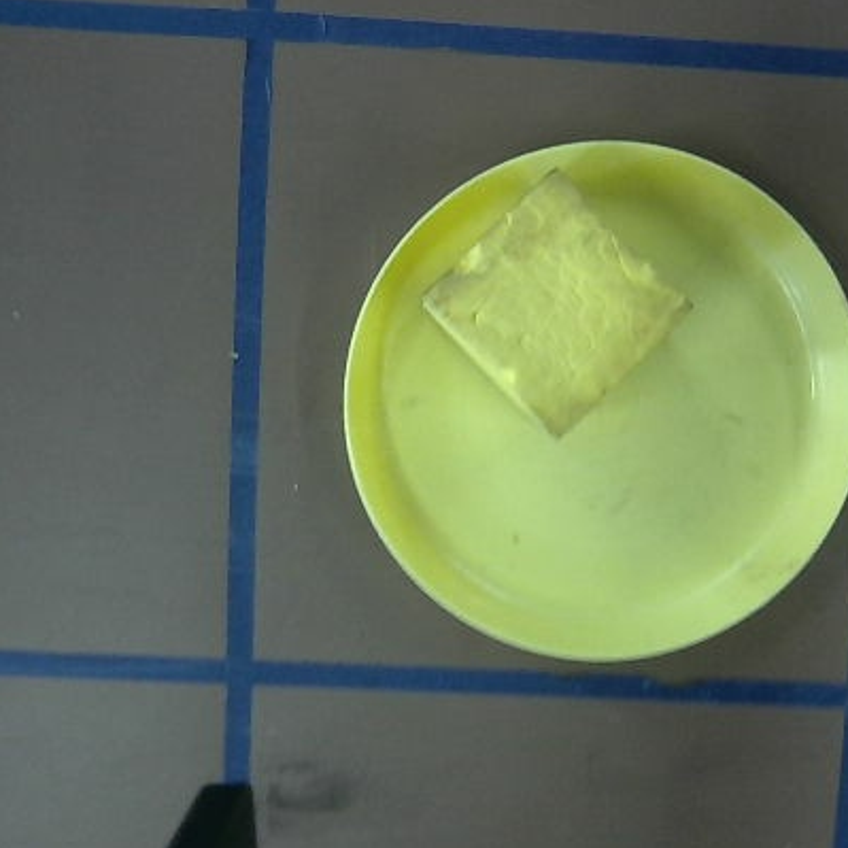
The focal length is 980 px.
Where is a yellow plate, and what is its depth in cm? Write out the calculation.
Pixel: (683, 511)
Edges: (605, 141), (605, 662)
Size in pixels = 662 − 141 = 521 px
Actual size ≈ 18.4 cm
Depth = focal length × actual size ÷ size in pixels = 980 × 18.4 ÷ 521 = 34.6 cm
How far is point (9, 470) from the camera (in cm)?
35.7
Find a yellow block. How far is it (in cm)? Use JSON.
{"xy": [553, 302], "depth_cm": 33.2}
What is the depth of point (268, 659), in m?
0.367
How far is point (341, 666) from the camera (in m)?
0.368
